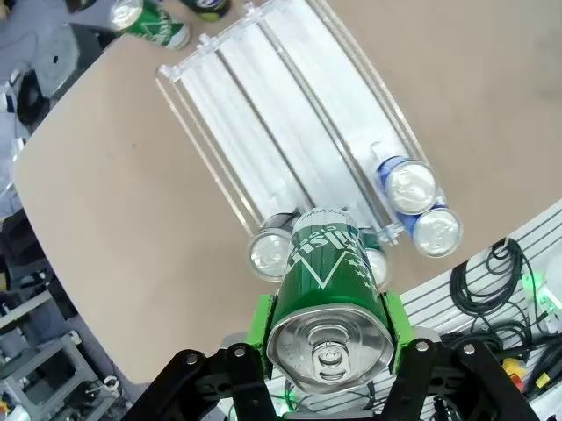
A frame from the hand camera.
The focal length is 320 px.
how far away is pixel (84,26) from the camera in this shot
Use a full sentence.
From where the picture was taken, pixel (84,26) is about 93.0 cm away.
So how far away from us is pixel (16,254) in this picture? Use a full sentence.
Seen from the camera, pixel (16,254) lies at a depth of 125.9 cm.
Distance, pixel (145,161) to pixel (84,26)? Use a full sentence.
The estimated distance from pixel (84,26) to pixel (145,161) is 97.6 cm.
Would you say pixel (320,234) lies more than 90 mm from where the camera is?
Yes
